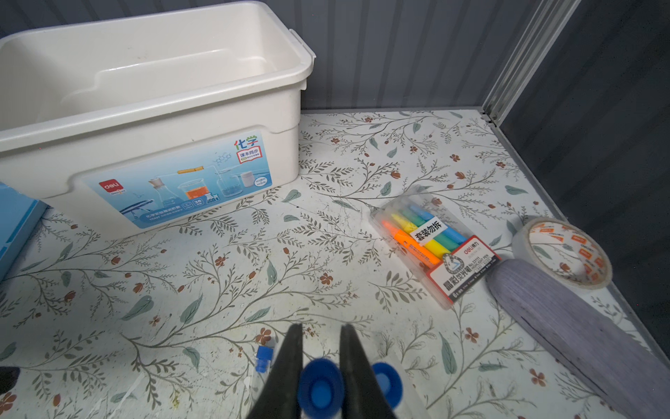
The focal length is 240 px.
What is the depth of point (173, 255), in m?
0.31
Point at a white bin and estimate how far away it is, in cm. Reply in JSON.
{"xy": [150, 108], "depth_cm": 19.8}
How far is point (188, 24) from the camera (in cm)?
34.2
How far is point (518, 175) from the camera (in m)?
0.39
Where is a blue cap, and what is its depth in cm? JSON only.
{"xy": [322, 383], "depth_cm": 6.6}
